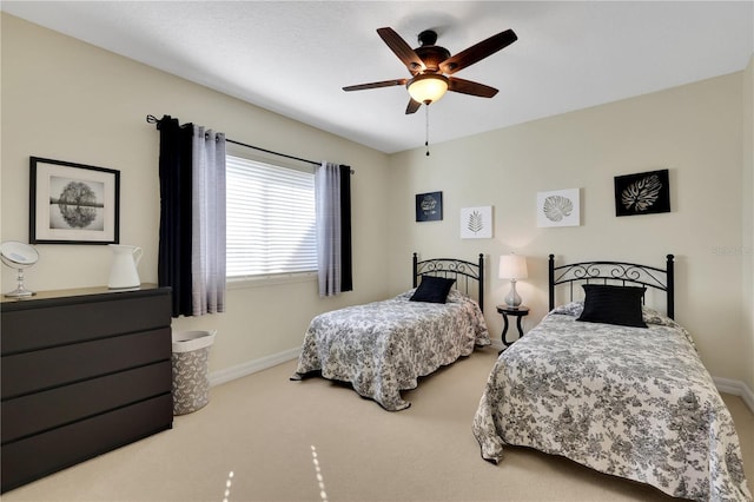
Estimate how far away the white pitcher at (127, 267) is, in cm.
235.0
